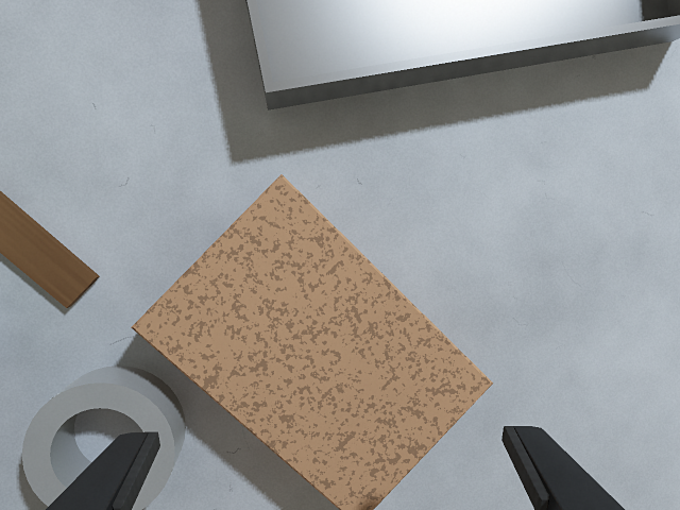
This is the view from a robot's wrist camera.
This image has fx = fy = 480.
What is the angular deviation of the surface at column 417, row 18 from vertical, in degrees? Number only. 90
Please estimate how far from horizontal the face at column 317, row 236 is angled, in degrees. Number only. 0
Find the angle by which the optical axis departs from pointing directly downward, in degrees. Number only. 8
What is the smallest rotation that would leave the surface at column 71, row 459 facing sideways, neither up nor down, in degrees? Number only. 0
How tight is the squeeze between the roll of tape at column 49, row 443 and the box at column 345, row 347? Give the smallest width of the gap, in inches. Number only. 0.6
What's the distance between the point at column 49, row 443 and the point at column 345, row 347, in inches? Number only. 4.1
